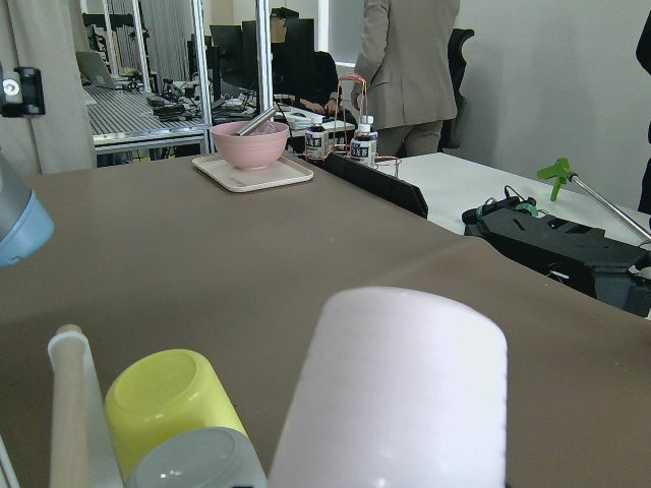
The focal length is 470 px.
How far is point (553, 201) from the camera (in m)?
1.279
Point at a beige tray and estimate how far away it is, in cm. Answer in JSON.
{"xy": [290, 176], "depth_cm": 112.9}
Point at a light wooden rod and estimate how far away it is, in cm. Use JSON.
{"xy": [71, 417], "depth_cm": 21.2}
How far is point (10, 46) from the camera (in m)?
1.389
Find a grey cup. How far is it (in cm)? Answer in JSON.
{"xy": [198, 463], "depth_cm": 20.2}
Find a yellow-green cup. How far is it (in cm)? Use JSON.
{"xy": [168, 402], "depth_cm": 23.7}
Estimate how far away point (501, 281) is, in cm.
67.4
